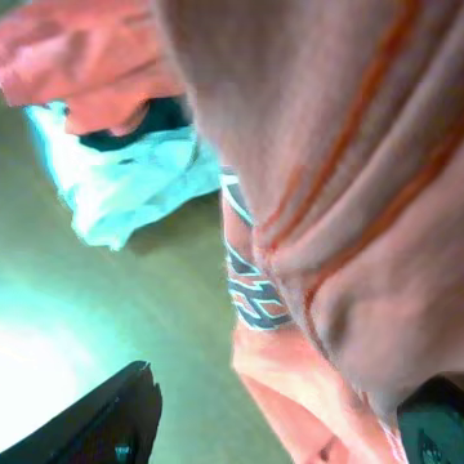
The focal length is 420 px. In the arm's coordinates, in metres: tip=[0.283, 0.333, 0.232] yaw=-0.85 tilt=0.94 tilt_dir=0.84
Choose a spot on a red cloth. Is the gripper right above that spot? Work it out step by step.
Red cloth: at (71, 50)
Going straight down, the gripper lands at: (329, 438)
Gap right in the image: about -0.187 m
Gap up in the image: about 0.275 m
Image right, in the arm's axes = (cos(yaw), sin(yaw)) = (cos(-0.85), sin(-0.85)) = (0.660, -0.751)
Image up, in the arm's axes = (-sin(yaw), cos(yaw)) = (0.751, 0.660)
Move = gap right * image right + gap up * image up = -0.187 * (0.660, -0.751) + 0.275 * (0.751, 0.660) = (0.083, 0.322) m
New position = tip + move = (0.283, 0.333) + (0.083, 0.322) = (0.366, 0.655) m
Distance to move = sqrt(0.083^2 + 0.322^2) = 0.333 m
Lined up (within 0.02 m)? 0.333 >= 0.02, so no
